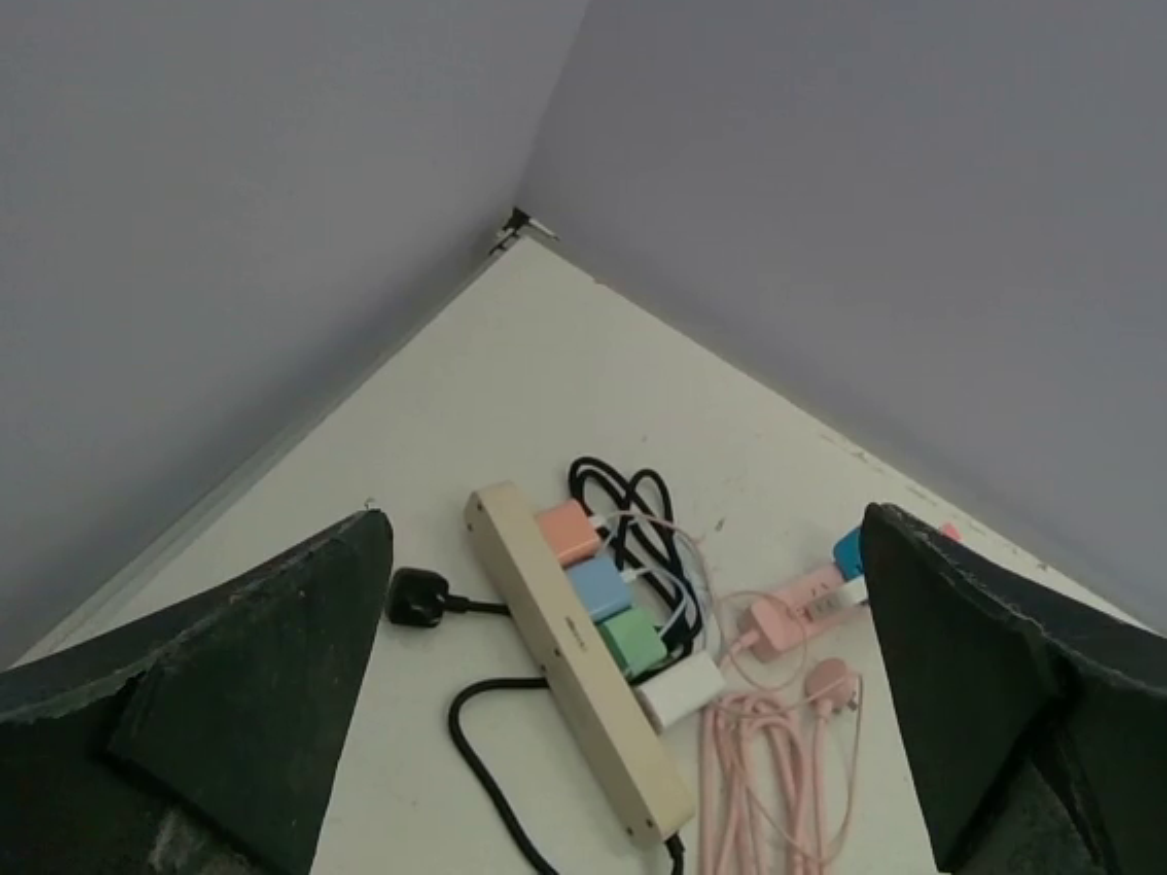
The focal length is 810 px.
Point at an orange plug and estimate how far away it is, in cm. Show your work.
Pixel: (571, 532)
Endpoints: (555, 504), (584, 561)
Apparent size = √((584 − 555)² + (561 − 504)²) = 64 px
Actual size ≈ 4.6 cm
Depth = focal length × actual size / apparent size = 810 × 4.6 / 64 = 58.2 cm
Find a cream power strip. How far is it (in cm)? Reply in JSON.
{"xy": [618, 752], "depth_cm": 48.0}
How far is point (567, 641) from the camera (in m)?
0.507
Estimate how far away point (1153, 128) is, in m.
0.620
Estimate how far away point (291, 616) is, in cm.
10.7
